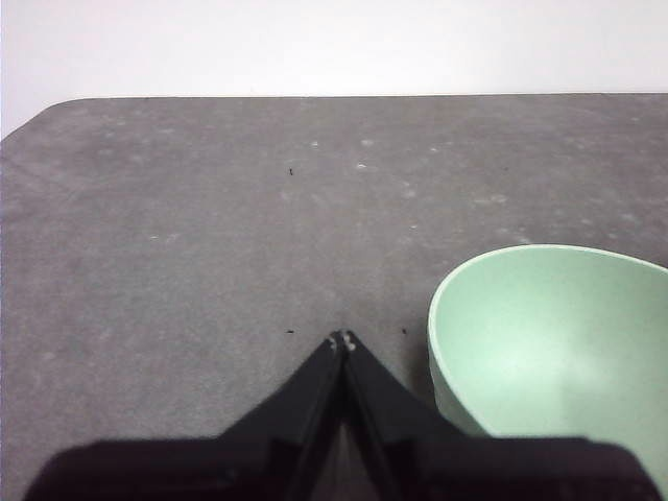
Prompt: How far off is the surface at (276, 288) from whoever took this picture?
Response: Close to 349 millimetres.

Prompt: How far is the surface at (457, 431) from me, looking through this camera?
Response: 81 millimetres.

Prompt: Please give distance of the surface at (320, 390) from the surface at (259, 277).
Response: Close to 272 millimetres.

